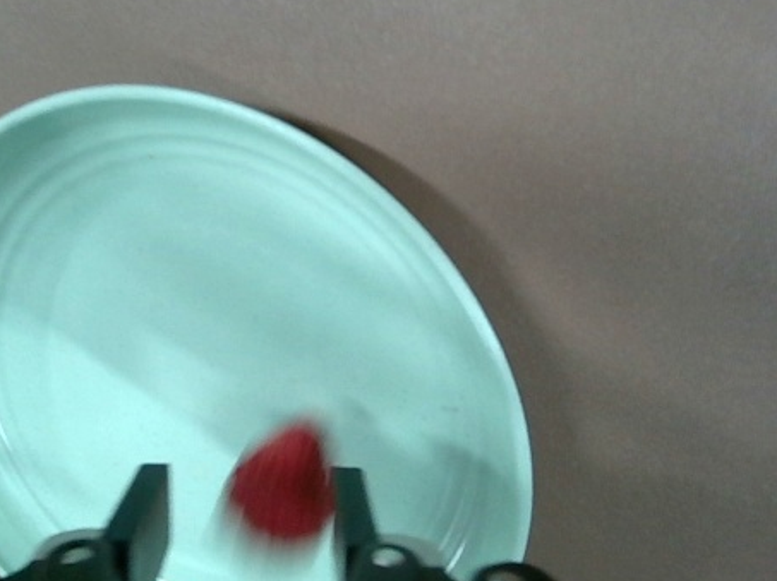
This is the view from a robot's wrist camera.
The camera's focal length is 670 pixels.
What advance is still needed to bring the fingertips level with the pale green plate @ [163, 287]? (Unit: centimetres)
4.1 cm
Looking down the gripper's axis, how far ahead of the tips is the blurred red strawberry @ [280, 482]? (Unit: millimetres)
17 mm
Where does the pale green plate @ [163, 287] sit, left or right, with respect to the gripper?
Left
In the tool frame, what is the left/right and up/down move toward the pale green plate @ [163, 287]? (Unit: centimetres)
2.8 cm to the left / 5.6 cm up
